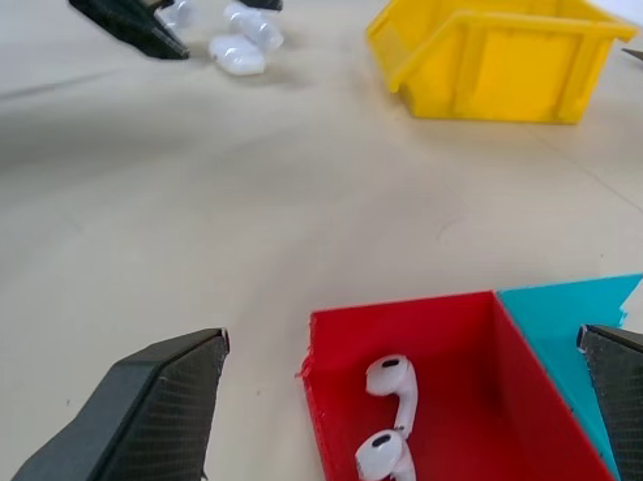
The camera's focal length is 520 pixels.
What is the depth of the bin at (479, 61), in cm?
40.3
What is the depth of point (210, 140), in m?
0.34
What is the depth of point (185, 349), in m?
0.08
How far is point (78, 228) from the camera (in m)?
0.27
